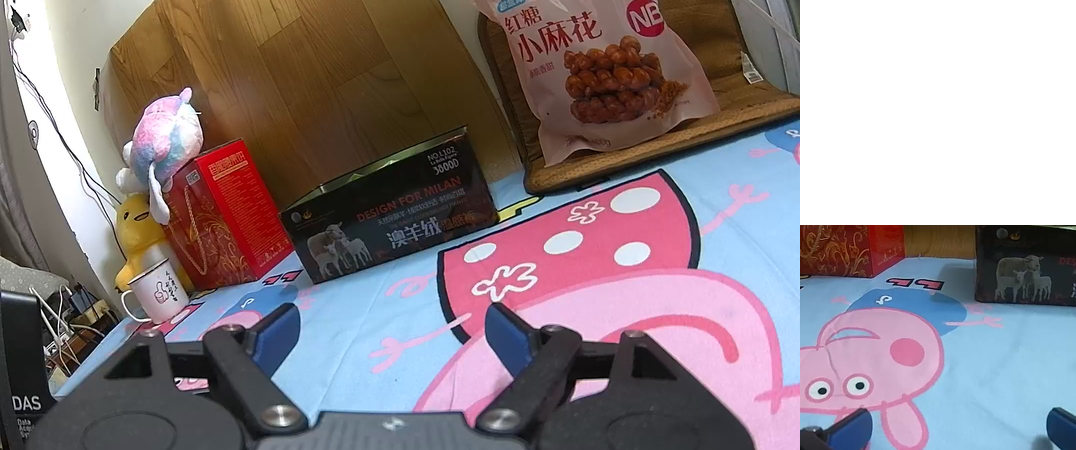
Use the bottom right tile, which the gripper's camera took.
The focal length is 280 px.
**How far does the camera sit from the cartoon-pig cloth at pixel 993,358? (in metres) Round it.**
The depth is 0.20 metres.

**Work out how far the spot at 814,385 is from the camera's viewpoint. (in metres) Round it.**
It's roughly 0.19 metres from the lens.

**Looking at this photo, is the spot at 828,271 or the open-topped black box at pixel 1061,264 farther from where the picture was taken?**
It's the spot at 828,271.

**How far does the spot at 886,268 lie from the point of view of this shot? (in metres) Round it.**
That's 0.39 metres.

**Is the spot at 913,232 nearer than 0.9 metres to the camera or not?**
Yep.

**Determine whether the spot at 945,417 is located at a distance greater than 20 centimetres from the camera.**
Nope.

